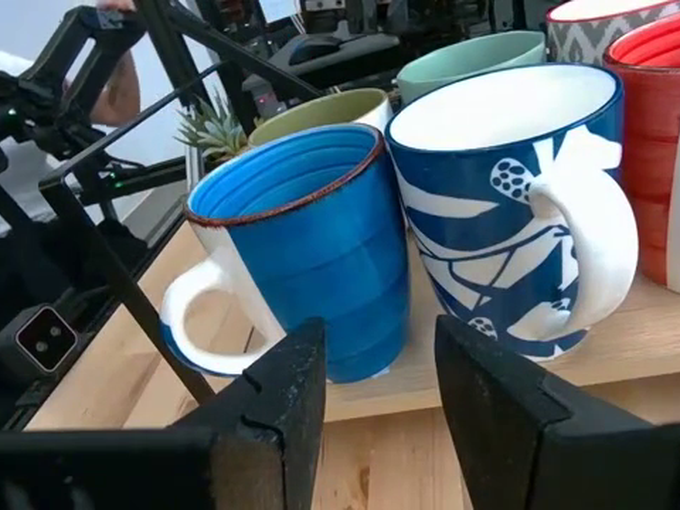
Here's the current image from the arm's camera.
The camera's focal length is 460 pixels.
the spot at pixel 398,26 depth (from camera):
410 millimeters
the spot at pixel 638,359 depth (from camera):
186 millimeters
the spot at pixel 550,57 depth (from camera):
266 millimeters
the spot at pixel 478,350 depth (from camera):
85 millimeters
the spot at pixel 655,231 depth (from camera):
186 millimeters
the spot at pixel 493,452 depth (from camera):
76 millimeters
